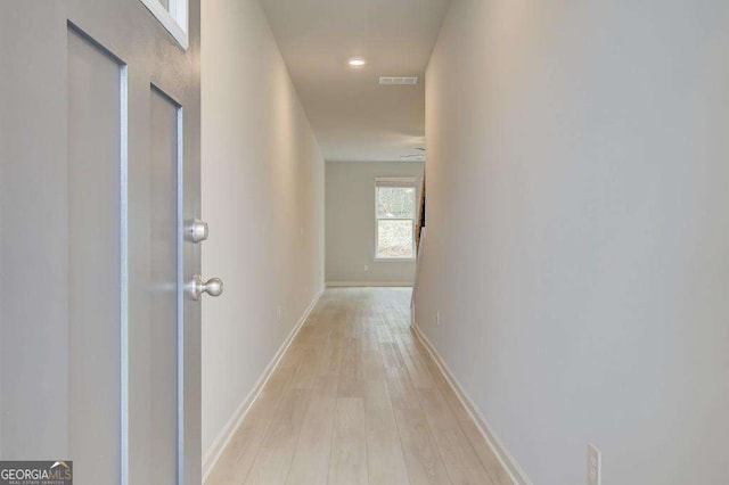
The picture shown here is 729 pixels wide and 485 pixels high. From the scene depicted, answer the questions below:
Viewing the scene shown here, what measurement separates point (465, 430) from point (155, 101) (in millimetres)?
2275

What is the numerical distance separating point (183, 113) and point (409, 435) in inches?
80.2

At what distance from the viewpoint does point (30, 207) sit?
54cm

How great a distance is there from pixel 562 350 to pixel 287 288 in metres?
3.60

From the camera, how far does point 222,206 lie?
96.7 inches

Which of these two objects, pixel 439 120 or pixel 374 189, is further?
pixel 374 189

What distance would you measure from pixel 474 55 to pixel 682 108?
2.05 metres

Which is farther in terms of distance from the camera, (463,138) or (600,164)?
(463,138)

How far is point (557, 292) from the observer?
1667 millimetres

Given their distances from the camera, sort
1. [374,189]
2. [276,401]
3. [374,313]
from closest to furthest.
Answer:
[276,401] → [374,313] → [374,189]

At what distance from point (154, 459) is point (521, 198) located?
1600 millimetres

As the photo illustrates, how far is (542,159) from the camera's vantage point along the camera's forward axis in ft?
5.95

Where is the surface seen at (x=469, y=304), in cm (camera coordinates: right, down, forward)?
(60, 35, 299)

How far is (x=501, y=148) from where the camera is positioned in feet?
7.67

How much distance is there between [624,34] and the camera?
4.08 ft

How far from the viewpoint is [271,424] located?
2.76m

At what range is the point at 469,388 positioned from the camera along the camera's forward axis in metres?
2.97

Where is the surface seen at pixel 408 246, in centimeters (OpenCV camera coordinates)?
(94, 9, 1131)

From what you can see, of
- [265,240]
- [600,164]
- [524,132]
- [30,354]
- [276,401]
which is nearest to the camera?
[30,354]

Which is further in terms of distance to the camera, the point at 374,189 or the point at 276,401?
the point at 374,189

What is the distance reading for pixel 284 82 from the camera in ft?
15.7

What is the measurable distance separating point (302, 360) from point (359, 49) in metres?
2.61

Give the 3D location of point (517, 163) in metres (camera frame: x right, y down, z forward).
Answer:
(0.61, -0.31, 2.10)
